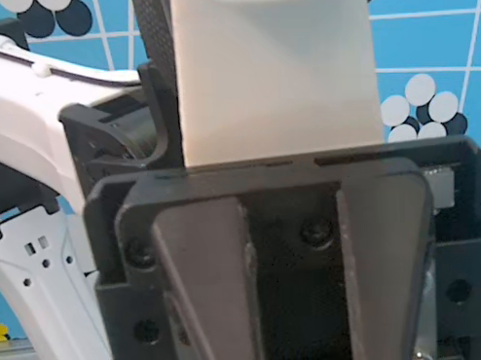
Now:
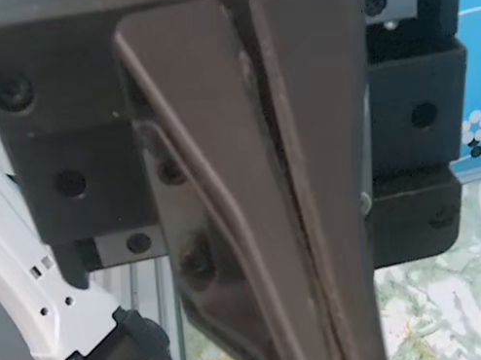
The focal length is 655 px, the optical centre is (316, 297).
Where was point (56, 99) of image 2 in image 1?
moved
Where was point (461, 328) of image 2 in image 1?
out of view
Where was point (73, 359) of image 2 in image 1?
out of view
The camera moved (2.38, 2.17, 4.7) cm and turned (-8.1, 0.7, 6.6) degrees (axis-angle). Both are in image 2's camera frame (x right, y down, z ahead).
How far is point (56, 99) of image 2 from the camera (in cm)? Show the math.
In image 1: it moved, so can't triangulate
Depth by eye ≈ 12.7 cm
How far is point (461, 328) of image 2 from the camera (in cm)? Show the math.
In image 1: out of view, so can't triangulate
Depth by eye ≈ 67.0 cm
